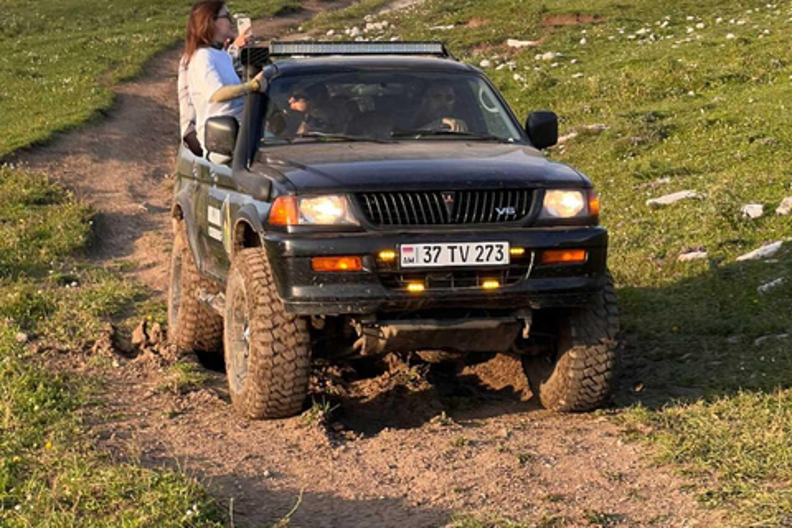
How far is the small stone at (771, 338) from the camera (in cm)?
1301.2
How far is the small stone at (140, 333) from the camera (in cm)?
1451.4
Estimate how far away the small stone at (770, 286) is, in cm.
1457.4
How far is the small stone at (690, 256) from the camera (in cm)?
1657.5
